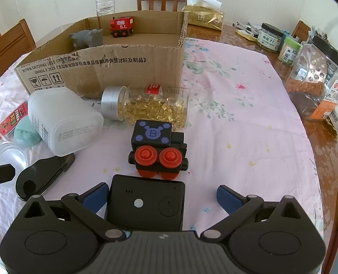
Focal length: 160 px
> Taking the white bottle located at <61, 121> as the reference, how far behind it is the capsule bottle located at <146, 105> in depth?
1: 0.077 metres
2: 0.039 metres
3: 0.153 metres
2
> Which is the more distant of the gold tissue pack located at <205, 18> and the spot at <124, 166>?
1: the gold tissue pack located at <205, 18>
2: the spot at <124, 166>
1
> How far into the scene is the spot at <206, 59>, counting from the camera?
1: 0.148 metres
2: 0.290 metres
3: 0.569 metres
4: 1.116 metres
2
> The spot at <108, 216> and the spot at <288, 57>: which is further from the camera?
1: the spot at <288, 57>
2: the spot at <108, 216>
1
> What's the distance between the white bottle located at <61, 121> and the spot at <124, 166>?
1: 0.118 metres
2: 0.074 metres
2
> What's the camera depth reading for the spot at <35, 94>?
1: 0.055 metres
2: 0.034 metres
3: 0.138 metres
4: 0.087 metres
3
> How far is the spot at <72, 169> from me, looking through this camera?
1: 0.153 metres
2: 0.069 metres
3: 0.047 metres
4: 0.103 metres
1
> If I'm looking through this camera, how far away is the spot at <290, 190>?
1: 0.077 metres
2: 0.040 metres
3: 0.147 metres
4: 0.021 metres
3
